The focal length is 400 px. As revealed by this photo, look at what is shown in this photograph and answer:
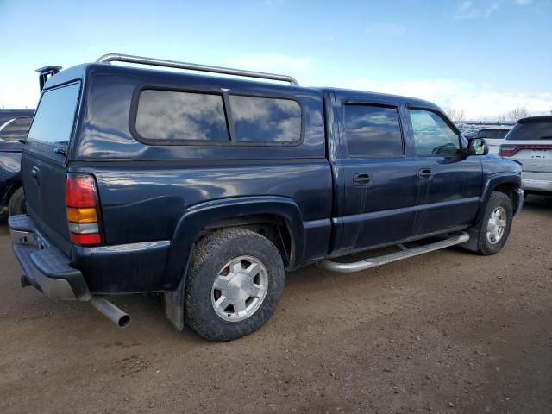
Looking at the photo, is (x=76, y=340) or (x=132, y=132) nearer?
(x=132, y=132)

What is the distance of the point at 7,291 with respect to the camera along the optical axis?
382 cm

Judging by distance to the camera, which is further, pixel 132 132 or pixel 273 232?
pixel 273 232

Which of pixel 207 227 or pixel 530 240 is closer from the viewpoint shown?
pixel 207 227

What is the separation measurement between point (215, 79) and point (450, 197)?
2820mm

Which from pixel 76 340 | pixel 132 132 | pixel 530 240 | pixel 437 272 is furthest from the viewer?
pixel 530 240

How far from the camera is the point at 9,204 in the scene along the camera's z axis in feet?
18.0

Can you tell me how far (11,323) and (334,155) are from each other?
2911 mm

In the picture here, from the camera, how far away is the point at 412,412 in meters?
2.28

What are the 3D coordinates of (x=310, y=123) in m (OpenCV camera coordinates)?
(0.28, -0.67, 3.22)

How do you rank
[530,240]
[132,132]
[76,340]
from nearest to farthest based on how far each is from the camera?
[132,132] → [76,340] → [530,240]

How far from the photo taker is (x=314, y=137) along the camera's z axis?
3.22 metres

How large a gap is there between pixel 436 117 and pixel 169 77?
2.98 meters

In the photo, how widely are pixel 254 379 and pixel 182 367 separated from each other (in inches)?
19.3

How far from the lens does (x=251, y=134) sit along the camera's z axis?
293cm

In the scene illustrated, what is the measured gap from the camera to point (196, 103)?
2695 millimetres

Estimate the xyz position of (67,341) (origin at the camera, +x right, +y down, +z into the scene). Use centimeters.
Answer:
(-153, 99, 296)

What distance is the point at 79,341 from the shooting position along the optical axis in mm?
2959

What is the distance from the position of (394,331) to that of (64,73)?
10.4ft

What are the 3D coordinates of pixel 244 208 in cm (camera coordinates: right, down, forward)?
(-22, 1, 278)

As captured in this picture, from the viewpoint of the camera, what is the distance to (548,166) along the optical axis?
7203 millimetres

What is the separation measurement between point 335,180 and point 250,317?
1264 millimetres

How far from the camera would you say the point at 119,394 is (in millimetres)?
2391
